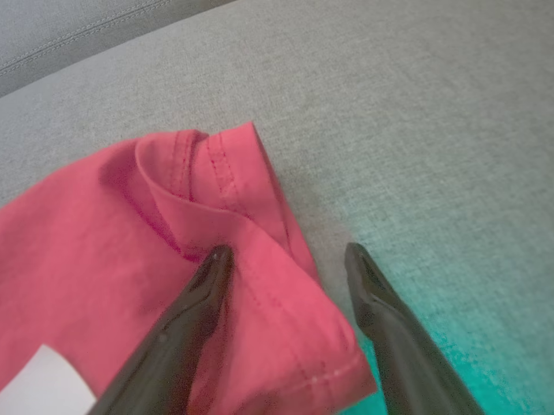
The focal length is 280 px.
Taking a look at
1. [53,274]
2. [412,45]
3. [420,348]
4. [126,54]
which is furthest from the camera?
[126,54]

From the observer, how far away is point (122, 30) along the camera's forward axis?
0.364 metres

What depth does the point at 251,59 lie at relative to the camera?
0.171 m

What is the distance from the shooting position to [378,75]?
0.144 m

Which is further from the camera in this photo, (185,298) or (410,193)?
(410,193)

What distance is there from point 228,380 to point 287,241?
46mm

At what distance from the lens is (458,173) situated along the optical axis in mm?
109

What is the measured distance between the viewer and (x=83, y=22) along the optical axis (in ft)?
1.176

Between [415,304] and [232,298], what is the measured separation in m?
0.059

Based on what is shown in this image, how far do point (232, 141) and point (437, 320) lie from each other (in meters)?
0.091

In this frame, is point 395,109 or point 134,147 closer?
point 134,147

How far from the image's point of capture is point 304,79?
0.152 m

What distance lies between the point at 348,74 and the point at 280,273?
11.2 centimetres

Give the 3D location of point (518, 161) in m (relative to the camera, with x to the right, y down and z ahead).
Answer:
(0.093, -0.018, 0.107)

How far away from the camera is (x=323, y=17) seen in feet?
0.606

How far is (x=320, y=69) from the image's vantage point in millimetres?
154

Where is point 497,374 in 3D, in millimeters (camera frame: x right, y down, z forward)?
(64, 48, 75)

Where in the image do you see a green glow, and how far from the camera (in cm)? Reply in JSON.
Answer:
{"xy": [461, 358], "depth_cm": 7.9}
